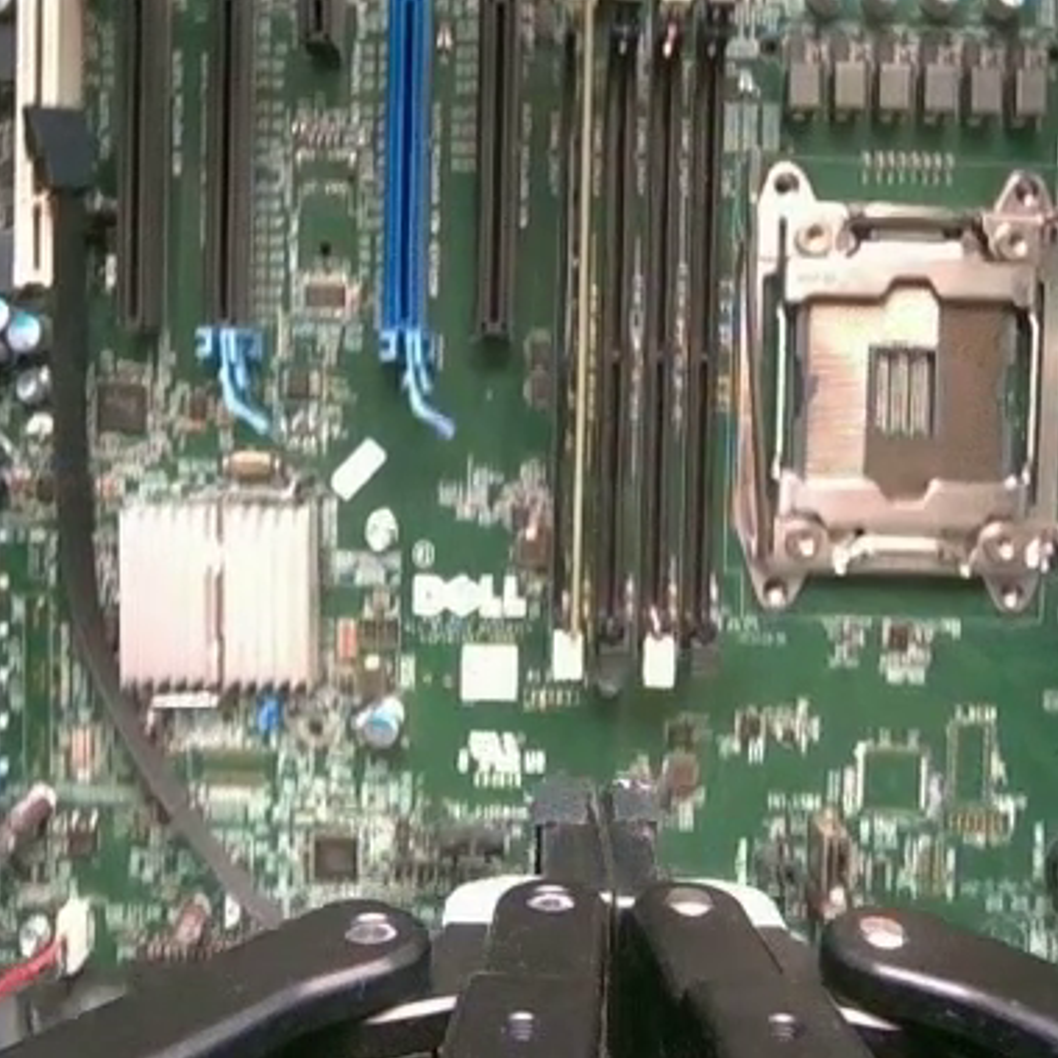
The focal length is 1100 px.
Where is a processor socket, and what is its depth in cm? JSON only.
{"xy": [903, 327], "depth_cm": 25.4}
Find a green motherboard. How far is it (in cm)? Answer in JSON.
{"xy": [897, 730], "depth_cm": 26.1}
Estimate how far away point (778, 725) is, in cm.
26.1
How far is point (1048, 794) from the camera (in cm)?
26.2
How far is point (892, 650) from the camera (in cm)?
26.0
